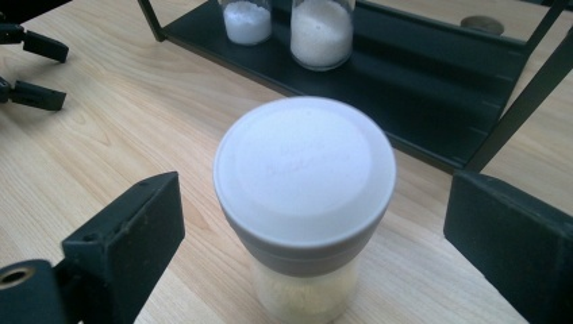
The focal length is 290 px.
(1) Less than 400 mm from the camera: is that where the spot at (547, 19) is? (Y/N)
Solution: Y.
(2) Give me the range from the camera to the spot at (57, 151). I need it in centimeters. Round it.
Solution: 27
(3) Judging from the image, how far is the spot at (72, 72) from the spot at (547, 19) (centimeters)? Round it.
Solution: 50
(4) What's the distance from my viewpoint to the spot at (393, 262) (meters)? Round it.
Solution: 0.20
